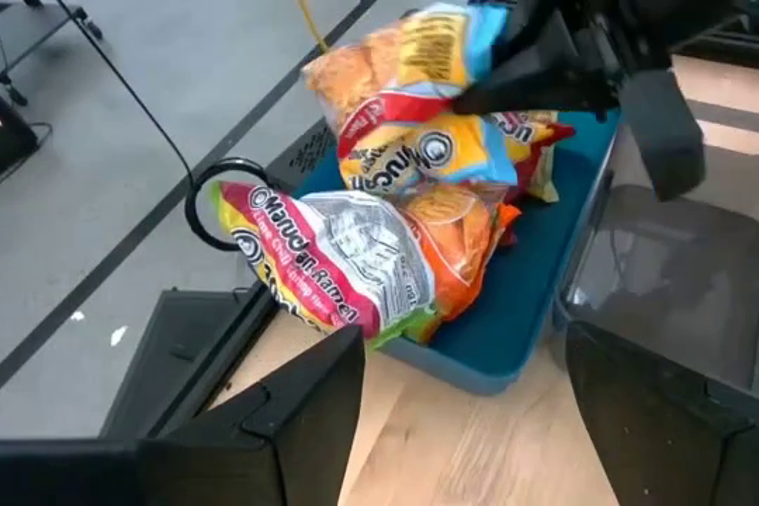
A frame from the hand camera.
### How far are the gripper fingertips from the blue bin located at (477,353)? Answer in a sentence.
Distance is 7.9 inches.

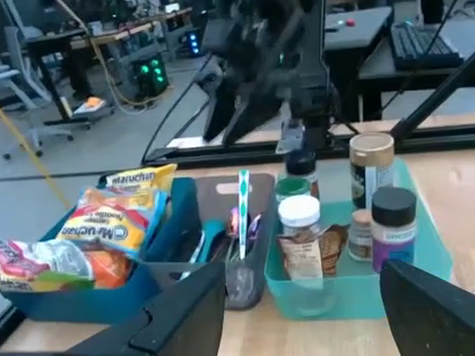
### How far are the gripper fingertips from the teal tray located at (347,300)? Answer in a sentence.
Distance is 11.0 inches.

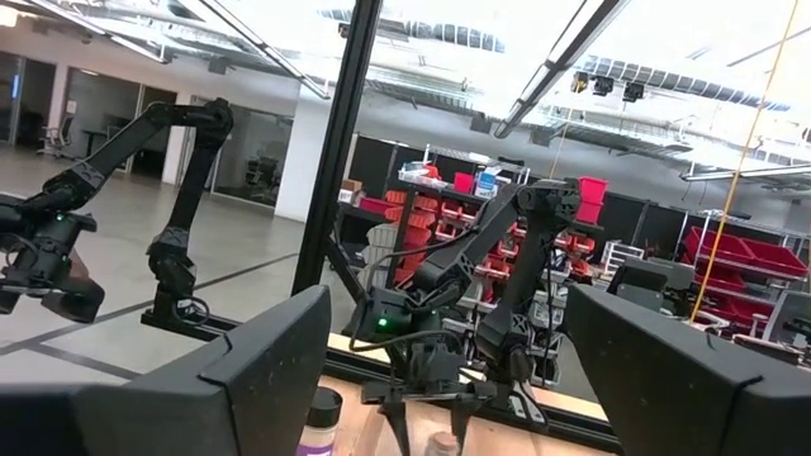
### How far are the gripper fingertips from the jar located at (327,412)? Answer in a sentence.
Distance is 14.2 inches.

